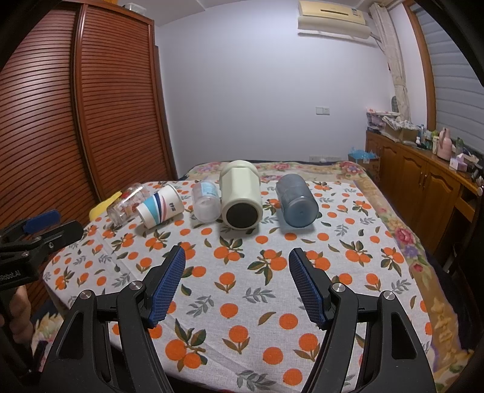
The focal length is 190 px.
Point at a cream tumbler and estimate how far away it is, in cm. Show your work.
Pixel: (239, 182)
Endpoints: (221, 196), (260, 193)
Size in pixels = sqrt((260 - 221)**2 + (196 - 193)**2) = 39 px
True size ~ 6.7 cm
Distance = focal length * true size / size in pixels = 190 * 6.7 / 39 = 32.6 cm
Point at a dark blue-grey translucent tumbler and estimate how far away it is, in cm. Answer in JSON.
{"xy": [299, 206], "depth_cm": 29.4}
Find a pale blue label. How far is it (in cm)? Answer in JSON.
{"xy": [209, 189], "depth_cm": 36.6}
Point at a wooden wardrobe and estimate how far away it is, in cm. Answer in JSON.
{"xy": [84, 130], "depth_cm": 63.2}
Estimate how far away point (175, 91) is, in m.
2.051
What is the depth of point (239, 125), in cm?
215.0
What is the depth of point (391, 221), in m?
0.642
